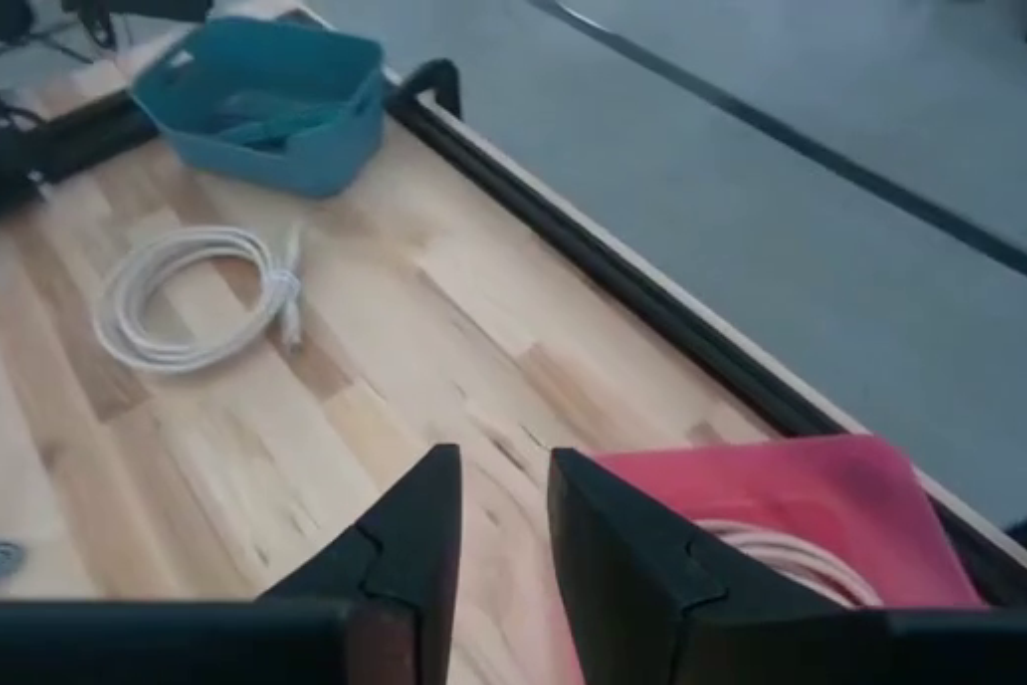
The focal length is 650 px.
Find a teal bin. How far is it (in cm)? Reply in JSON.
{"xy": [259, 92], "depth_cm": 64.6}
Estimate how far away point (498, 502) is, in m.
0.41
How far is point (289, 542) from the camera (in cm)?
40.0
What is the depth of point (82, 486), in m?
0.43
